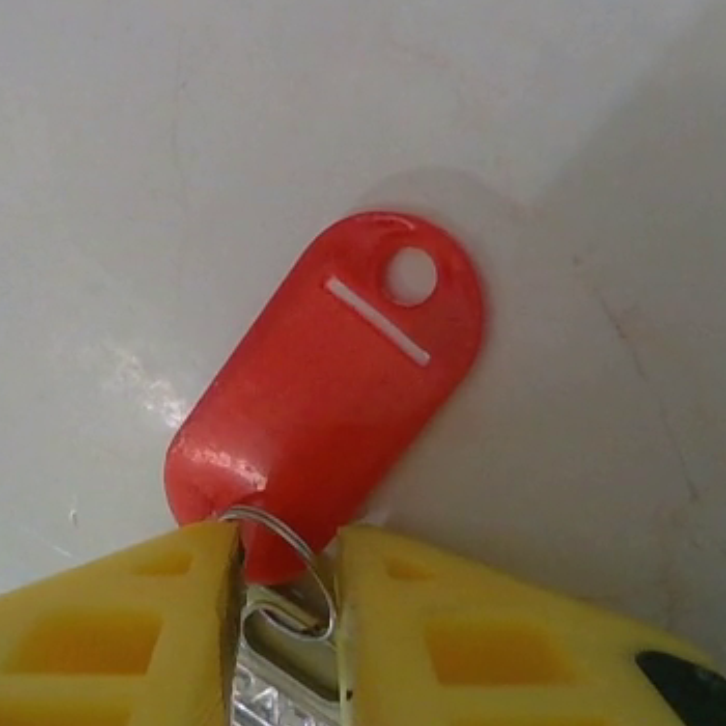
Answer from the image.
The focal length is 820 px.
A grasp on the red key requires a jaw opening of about 2.2 cm.
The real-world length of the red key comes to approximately 3.9 cm.
